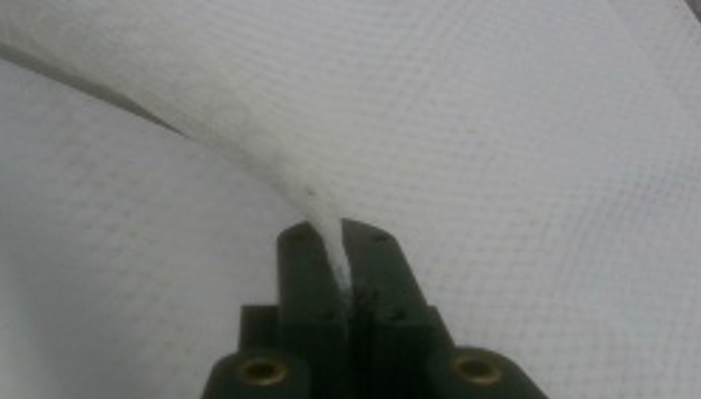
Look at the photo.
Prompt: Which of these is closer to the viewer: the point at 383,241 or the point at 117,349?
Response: point at 383,241

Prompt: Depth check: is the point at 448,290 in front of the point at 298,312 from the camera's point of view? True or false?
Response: false

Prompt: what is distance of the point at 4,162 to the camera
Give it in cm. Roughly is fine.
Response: 16

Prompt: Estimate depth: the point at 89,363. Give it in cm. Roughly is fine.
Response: 15

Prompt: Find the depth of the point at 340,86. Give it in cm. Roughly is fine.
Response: 24

